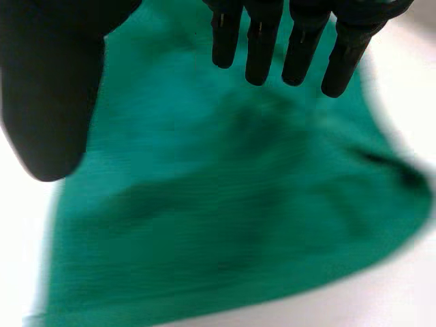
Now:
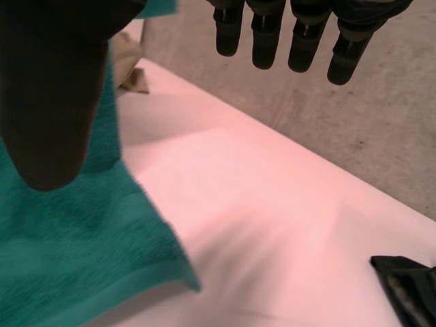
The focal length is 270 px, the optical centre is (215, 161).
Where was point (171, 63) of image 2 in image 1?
out of view
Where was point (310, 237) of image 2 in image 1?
out of view
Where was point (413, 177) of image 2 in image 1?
out of view
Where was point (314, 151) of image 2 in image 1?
out of view
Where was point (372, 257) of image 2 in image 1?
out of view
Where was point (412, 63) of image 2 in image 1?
out of view
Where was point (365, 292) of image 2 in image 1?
out of view
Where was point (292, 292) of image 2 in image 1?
out of view
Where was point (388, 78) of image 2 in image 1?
out of view
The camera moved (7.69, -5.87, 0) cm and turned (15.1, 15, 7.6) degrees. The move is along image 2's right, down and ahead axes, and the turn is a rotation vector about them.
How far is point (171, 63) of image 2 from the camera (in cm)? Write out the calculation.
Same point in image 1: out of view, so can't triangulate
Estimated depth ~ 88.5 cm
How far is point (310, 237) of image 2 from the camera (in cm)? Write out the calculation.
Same point in image 1: out of view, so can't triangulate
Estimated depth ~ 38.8 cm
